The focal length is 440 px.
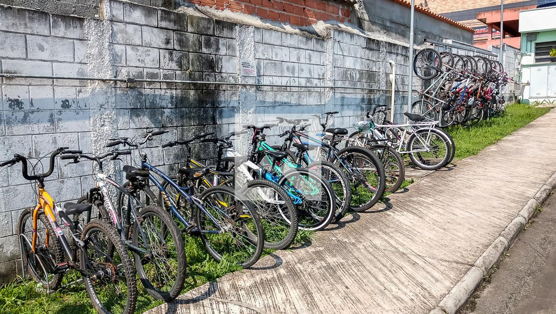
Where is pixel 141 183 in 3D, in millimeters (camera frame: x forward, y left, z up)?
(4078, 1258, -243)

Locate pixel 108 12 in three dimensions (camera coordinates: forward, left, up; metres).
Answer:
(4.88, 1.86, 1.59)

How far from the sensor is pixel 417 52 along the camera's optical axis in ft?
37.6

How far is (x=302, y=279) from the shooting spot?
163 inches

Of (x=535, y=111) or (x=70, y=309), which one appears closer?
(x=70, y=309)

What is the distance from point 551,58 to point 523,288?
22.4 metres

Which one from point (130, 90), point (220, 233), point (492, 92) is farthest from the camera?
point (492, 92)

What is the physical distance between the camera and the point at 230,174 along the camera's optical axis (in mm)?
4508

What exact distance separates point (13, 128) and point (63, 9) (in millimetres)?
1375

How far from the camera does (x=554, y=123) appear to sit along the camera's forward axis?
1390 cm

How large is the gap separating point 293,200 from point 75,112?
2.49 m

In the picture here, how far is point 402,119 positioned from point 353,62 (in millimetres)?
2839

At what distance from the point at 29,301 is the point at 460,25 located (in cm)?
1514

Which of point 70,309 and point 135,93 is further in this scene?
point 135,93

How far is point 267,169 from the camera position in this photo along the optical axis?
5.34m

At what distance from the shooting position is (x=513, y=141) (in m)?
11.1

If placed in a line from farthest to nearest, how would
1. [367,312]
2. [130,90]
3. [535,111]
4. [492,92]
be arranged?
1. [535,111]
2. [492,92]
3. [130,90]
4. [367,312]

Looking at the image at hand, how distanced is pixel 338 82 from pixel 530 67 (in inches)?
722

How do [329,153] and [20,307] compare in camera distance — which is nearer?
[20,307]

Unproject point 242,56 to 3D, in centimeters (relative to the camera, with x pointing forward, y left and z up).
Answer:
(642, 51, 145)

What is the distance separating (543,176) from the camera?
25.3 ft

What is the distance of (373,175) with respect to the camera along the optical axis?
19.6ft

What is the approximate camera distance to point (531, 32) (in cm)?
2284
